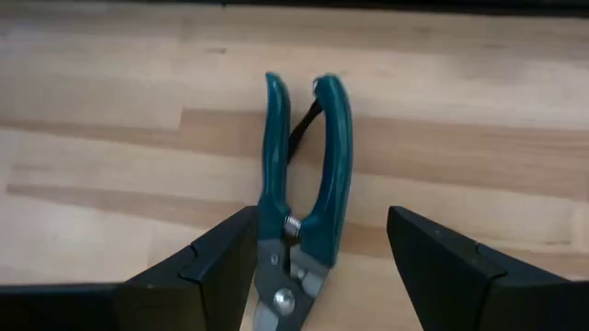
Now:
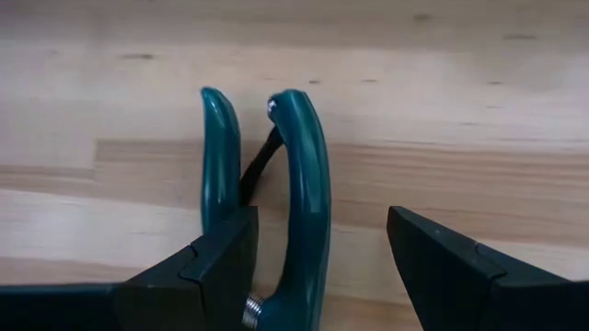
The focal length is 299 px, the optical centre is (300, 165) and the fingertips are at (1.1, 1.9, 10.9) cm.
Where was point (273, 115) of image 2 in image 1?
[316, 92]
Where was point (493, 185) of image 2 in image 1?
[471, 148]
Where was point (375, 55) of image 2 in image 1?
[389, 54]
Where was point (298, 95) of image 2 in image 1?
[335, 80]
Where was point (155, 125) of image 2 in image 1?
[227, 99]
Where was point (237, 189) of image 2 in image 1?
[287, 148]
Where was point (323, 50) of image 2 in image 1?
[352, 49]
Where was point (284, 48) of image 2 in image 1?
[323, 46]
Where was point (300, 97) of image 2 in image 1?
[336, 81]
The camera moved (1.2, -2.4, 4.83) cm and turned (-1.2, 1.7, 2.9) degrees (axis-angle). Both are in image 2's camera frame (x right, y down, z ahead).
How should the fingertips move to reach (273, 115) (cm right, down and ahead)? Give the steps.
Same point in image 1: (316, 92)
Lens distortion: small
Corrected for the turn = (316, 92) rotated by (1.2, -1.7, -2.9) degrees = (303, 85)
Shift in x = 303 − 273 = 30 px
Pixels from centre = 303 − 300 = 3 px
Depth = (focal length × move right − pixels from centre × move ahead) ÷ shift = (299 × 1.2 − 3 × 4.83) ÷ 30 = (358.8 − 14.49) ÷ 30 = 344.31 ÷ 30 = 11.5 cm
Right of the camera = (x − centre x) × depth ÷ focal length = (273 − 300) × 11.5 ÷ 299 = -1.0 cm
Down from the camera = (y − centre y) × depth ÷ focal length = (115 − 165) × 11.5 ÷ 299 = -1.9 cm
Offset = (right, down, depth) − fingertips = (-1.0, -1.9, 11.5) − (1.1, 1.9, 10.9) = (-2.1, -3.8, 0.6) cm
Would closing now pinch that exact spot? no
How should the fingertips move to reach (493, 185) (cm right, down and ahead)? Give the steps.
Same point in image 1: (471, 148)
Lens distortion: small
Corrected for the turn = (471, 148) rotated by (1.2, -1.7, -2.9) degrees = (458, 134)
Shift in y = 134 − 185 = -51 px
Pixels from centre = 134 − 165 = -31 px
Depth = (focal length × move down − pixels from centre × move ahead) ÷ shift = (299 × (-2.4) − (-31) × 4.83) ÷ (-51) = (-717.6 − (-149.73)) ÷ (-51) = -567.87 ÷ (-51) = 11.1 cm
Right of the camera = (x − centre x) × depth ÷ focal length = (493 − 300) × 11.1 ÷ 299 = 7.2 cm
Down from the camera = (y − centre y) × depth ÷ focal length = (185 − 165) × 11.1 ÷ 299 = 0.7 cm
Offset = (right, down, depth) − fingertips = (7.2, 0.7, 11.1) − (1.1, 1.9, 10.9) = (6.1, -1.2, 0.2) cm
Would closing now pinch that exact spot? no
